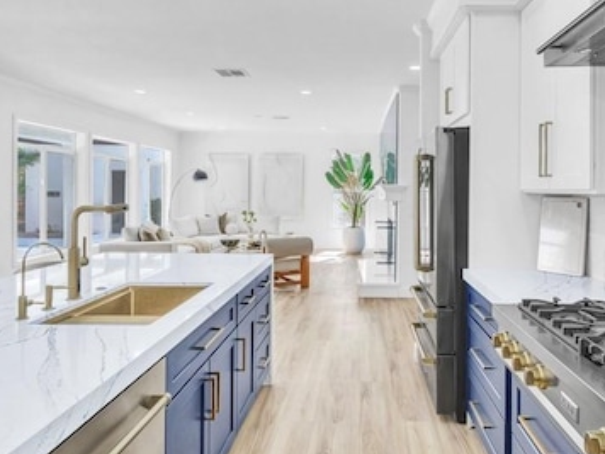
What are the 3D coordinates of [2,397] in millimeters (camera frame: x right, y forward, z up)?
(-612, 1153, -346)

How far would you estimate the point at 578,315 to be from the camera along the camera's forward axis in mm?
1642

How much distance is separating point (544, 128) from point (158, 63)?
4.21 meters

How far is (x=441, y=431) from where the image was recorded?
289 cm

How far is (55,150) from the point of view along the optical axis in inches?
309

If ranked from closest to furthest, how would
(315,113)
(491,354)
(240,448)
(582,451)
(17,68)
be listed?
1. (582,451)
2. (491,354)
3. (240,448)
4. (17,68)
5. (315,113)

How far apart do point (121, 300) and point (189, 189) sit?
970cm

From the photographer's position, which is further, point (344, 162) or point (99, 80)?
point (344, 162)

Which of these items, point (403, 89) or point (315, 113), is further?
point (315, 113)

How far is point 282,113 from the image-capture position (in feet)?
28.1

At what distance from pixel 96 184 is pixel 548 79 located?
8252mm

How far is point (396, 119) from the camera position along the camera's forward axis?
645 centimetres

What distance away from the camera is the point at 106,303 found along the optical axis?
2.34 metres

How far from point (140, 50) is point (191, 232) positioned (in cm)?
490

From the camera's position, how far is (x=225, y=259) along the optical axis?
3.53 metres

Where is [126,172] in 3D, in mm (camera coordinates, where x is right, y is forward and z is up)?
(-3236, 9951, 1043)

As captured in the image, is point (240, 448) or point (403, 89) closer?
point (240, 448)

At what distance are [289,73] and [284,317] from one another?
2670 millimetres

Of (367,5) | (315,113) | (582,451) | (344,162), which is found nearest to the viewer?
(582,451)

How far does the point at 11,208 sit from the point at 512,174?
5.90 metres

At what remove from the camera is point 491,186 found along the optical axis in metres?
2.78

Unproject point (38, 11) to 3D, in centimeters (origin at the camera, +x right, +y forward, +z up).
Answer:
(-192, 389, 159)

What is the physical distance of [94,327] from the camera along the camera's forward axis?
1738mm
